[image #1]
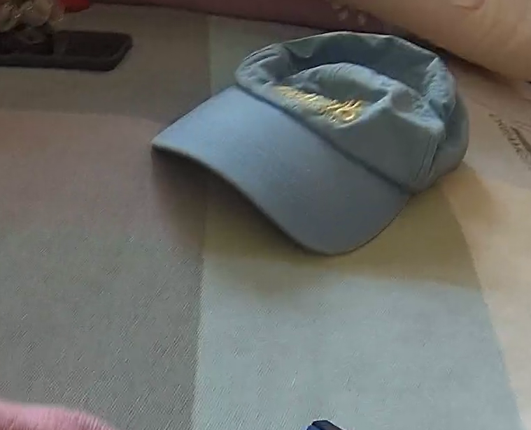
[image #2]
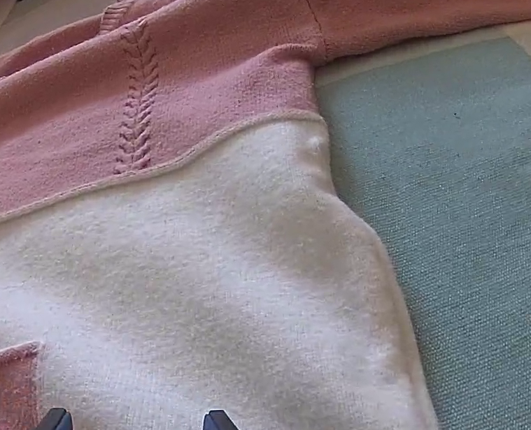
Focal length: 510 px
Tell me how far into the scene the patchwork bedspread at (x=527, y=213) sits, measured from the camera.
~201 mm.
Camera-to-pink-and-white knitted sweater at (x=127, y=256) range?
~228 mm.
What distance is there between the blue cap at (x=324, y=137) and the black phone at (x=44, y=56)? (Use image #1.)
~247 mm.
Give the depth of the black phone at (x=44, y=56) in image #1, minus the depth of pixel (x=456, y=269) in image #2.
206 mm.
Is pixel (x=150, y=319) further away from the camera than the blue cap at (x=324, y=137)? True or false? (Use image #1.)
False.
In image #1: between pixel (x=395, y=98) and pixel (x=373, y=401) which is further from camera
Pixel (x=395, y=98).
